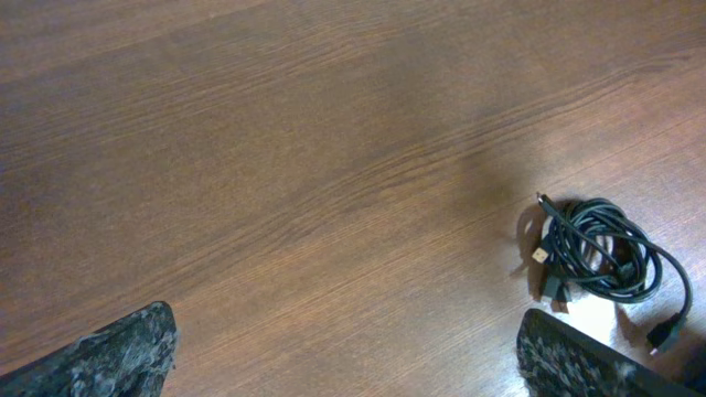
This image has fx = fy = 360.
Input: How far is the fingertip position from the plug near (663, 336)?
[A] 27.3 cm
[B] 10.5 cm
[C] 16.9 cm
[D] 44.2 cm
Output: D
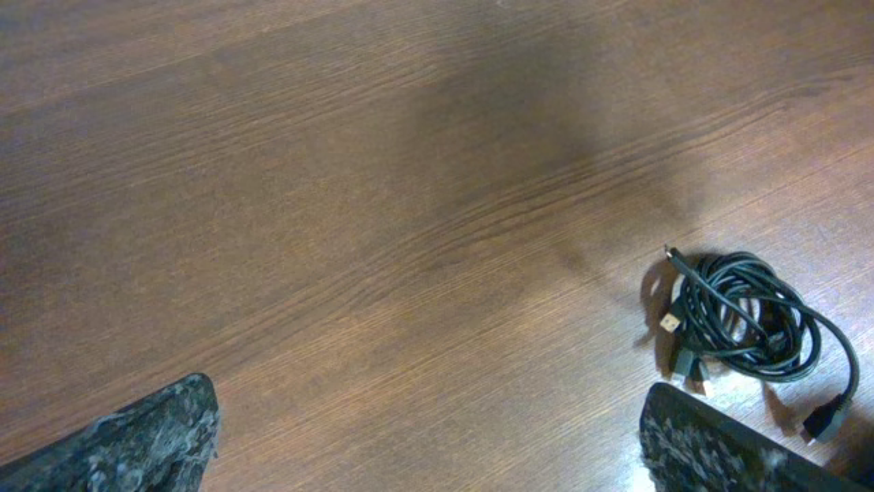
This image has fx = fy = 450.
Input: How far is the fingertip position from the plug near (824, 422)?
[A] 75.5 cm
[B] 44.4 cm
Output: B
